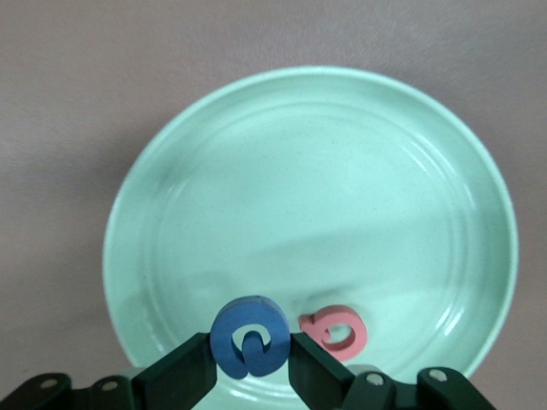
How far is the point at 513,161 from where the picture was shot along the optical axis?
191 mm

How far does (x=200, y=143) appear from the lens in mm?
177

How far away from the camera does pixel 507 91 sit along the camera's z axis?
0.182 meters

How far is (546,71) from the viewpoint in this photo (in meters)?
0.180

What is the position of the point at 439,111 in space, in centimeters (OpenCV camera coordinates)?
(7.1, -4.0, 15.7)

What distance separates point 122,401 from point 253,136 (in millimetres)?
124

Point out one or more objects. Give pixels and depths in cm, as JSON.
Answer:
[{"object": "red letter", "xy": [334, 331], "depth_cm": 20.8}, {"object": "blue round letter", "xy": [251, 338], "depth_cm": 14.6}, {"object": "mint green plate", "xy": [313, 206], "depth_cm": 19.2}]

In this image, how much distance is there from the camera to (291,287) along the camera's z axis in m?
0.202

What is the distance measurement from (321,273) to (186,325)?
0.261ft

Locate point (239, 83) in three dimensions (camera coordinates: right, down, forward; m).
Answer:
(-0.014, -0.052, 0.157)

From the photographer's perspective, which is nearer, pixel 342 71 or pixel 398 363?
pixel 342 71

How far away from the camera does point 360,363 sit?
0.694ft

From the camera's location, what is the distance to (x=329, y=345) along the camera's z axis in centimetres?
20.8

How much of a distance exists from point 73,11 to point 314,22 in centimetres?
11.3

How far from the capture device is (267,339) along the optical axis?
0.176 m

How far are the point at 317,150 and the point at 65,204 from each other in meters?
0.135
